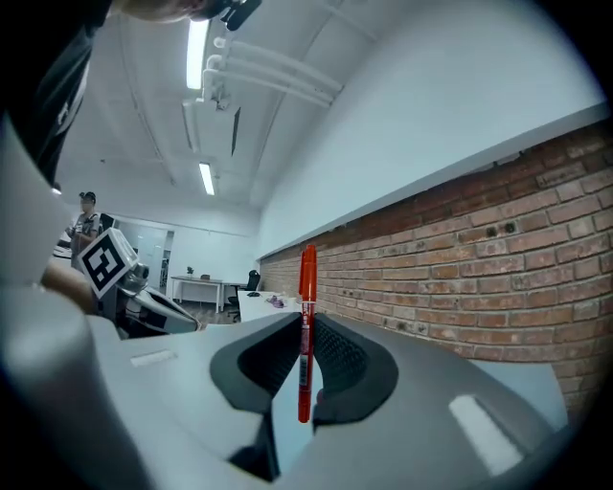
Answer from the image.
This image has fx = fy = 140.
Operator: pixel 235,258 further from lens than the marker at 306,330
Answer yes or no.
Robot: Yes
Operator: pixel 293,279 further from lens than pixel 210,280
Answer yes or no.
Robot: No
Operator: pixel 217,315 further from lens than pixel 429,289
Answer yes or no.
Robot: Yes
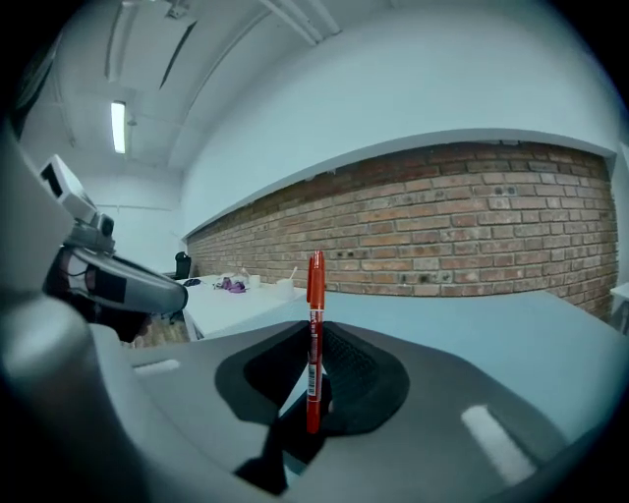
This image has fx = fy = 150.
Operator: pixel 190,161 further from lens than the marker at 314,313
Answer yes or no.
Robot: Yes
Operator: pixel 387,305 further from lens than pixel 371,289
Answer yes or no.
Robot: No
Operator: pixel 306,113 further from lens than pixel 427,207
Answer yes or no.
Robot: Yes
